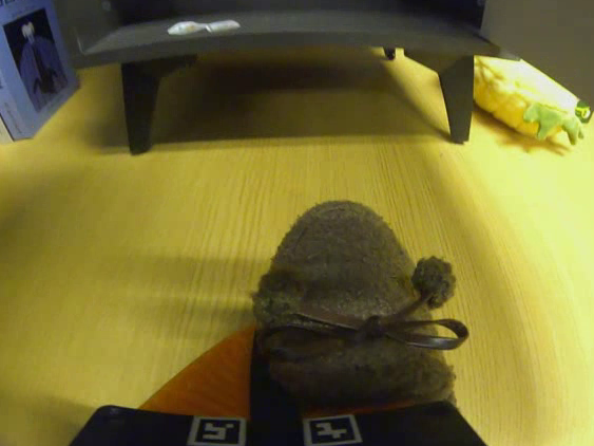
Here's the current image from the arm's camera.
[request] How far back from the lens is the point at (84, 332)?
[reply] Close to 18.5 cm.
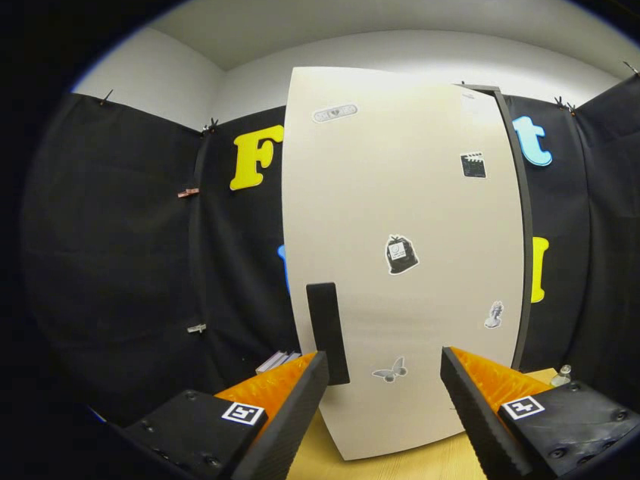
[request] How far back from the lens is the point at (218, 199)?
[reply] Close to 98.4 cm.
